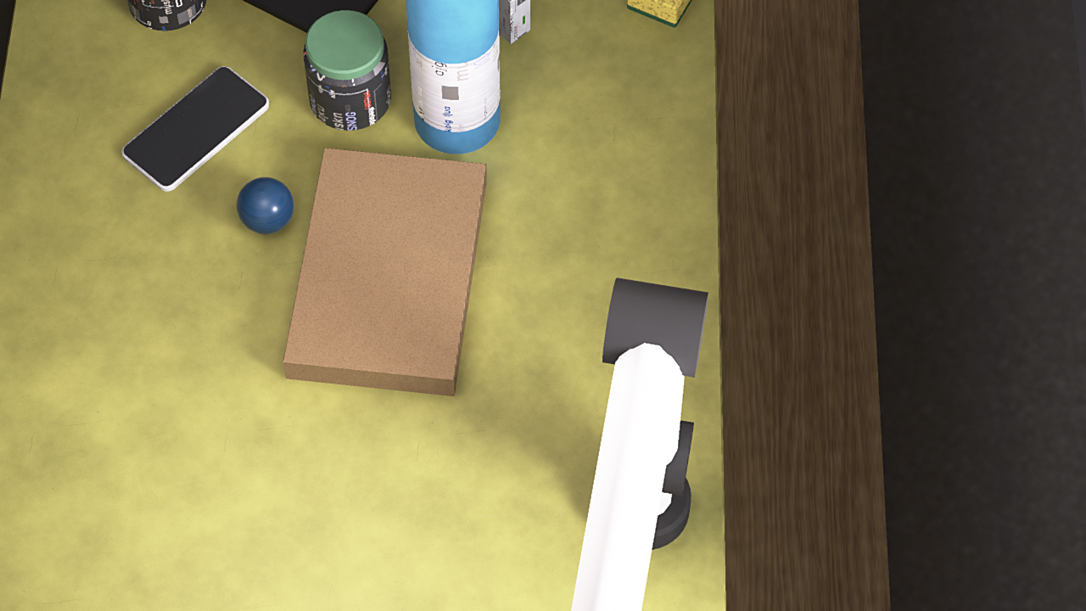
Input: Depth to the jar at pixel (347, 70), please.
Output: About 240 cm
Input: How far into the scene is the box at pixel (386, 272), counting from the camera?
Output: About 236 cm
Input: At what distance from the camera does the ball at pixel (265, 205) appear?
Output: About 238 cm
